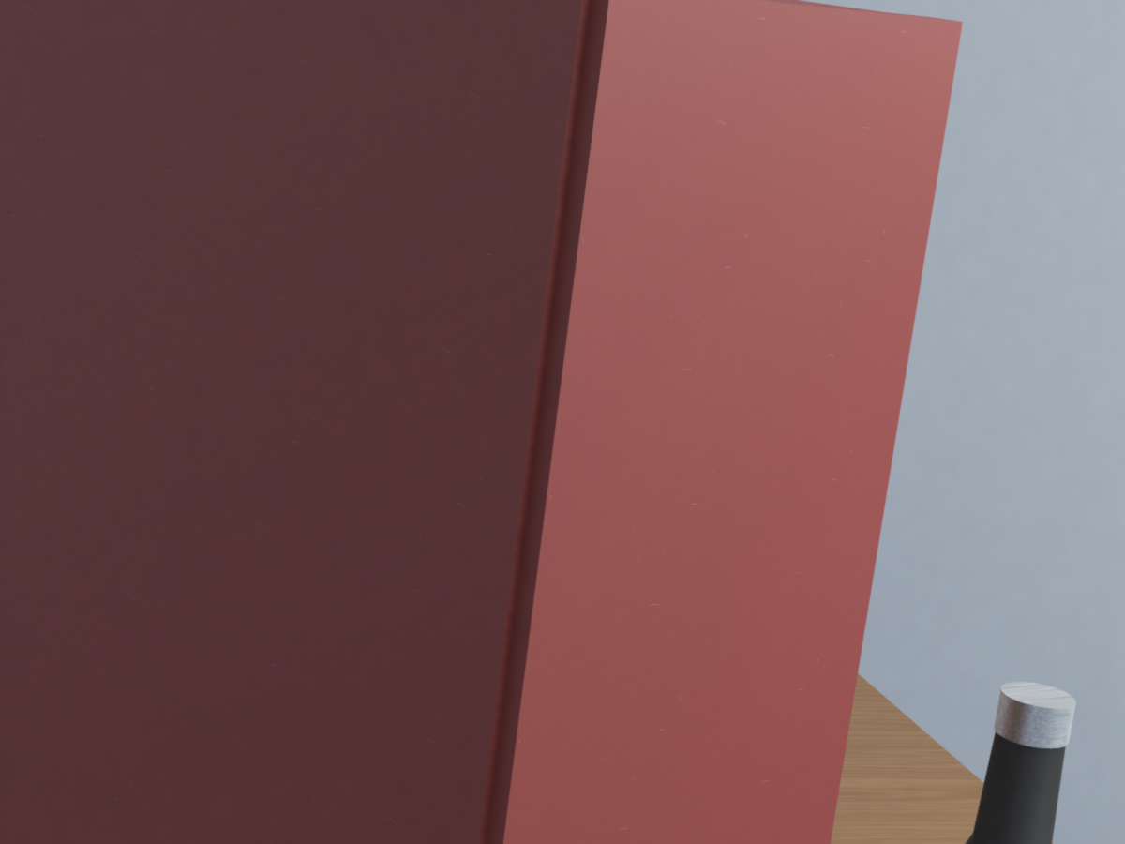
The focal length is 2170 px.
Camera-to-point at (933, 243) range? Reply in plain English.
About 139.9 inches.
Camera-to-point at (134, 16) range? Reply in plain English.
About 28.2 inches.
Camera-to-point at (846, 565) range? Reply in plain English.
About 29.0 inches.
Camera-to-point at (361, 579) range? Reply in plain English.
About 26.1 inches.
